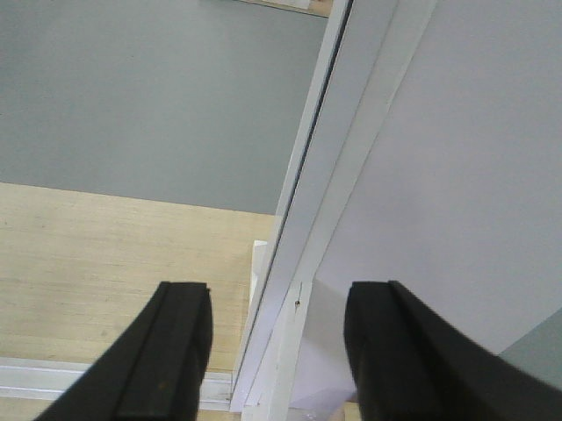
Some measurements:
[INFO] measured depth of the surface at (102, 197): 144.6 centimetres.
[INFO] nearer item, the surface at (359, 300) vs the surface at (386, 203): The surface at (359, 300).
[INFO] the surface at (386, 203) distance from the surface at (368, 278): 16.3 centimetres.
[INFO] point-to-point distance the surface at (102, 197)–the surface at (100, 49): 95.4 centimetres.
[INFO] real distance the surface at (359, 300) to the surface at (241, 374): 84.2 centimetres.
